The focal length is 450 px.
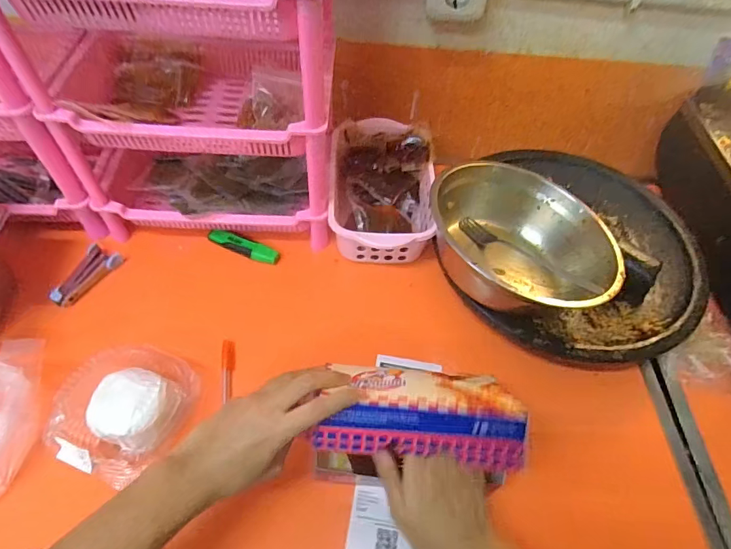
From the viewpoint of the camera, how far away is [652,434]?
1.689ft

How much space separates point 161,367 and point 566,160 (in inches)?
24.92

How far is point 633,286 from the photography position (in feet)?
1.829

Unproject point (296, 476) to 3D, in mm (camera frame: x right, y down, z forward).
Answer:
(-70, 204, 455)

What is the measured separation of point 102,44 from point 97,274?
0.273m

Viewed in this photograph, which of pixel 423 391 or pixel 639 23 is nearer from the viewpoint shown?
pixel 423 391

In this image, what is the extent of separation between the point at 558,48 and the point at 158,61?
1.837ft

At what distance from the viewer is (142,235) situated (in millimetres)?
609

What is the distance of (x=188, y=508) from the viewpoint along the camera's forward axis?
330 millimetres

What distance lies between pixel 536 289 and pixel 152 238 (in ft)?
1.666

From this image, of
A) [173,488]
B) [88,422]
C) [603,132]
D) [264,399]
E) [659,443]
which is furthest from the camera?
[603,132]

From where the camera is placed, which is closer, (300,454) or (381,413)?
(381,413)

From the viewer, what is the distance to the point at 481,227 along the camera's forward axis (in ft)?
1.965

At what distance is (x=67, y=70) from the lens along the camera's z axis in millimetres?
487

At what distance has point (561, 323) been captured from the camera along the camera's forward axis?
540 mm

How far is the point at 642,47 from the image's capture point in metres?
0.656

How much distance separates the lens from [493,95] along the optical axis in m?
0.743

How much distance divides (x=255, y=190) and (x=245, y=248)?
0.084m

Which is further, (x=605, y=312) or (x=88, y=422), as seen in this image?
(x=605, y=312)

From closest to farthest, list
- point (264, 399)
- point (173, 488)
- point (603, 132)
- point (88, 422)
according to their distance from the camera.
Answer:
1. point (173, 488)
2. point (264, 399)
3. point (88, 422)
4. point (603, 132)

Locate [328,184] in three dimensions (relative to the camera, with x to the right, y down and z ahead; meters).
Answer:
(-0.047, -0.115, 0.576)

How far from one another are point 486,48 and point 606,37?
16.8 centimetres

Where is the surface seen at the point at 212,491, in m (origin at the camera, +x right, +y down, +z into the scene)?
(-0.115, 0.162, 0.337)
